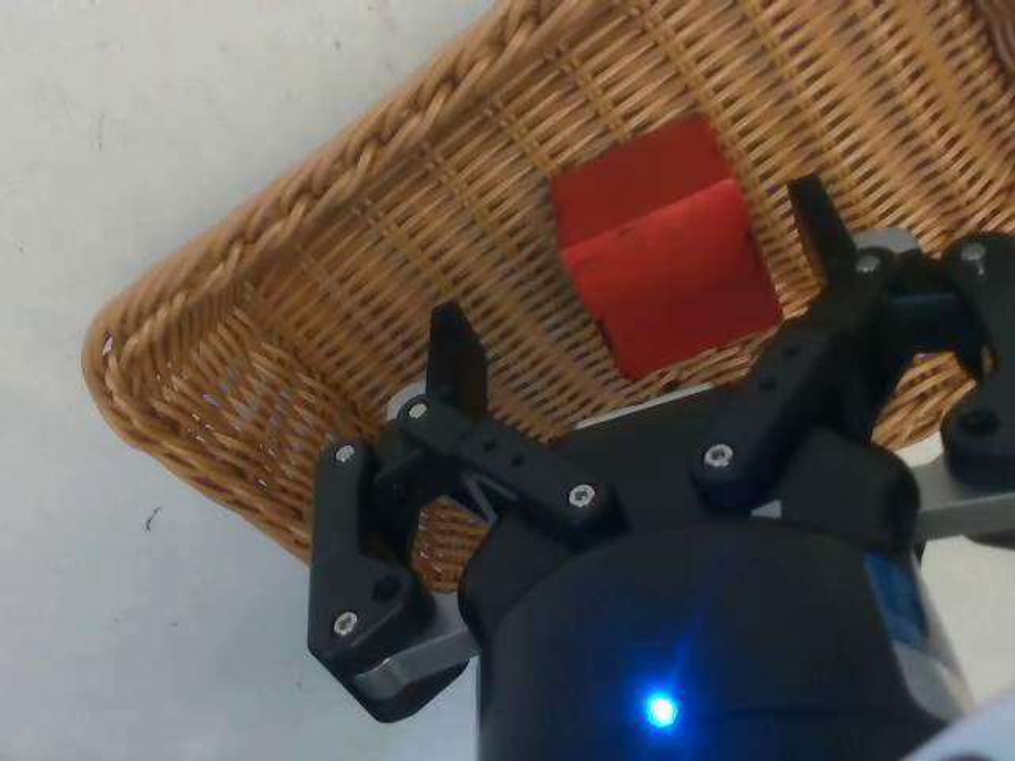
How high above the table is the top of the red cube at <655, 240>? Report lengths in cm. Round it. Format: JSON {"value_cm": 7}
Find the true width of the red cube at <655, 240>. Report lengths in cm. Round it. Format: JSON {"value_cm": 5}
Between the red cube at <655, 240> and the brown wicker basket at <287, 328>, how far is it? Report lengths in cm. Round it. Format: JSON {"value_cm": 14}
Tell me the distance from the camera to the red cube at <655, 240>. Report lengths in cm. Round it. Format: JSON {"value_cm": 25}
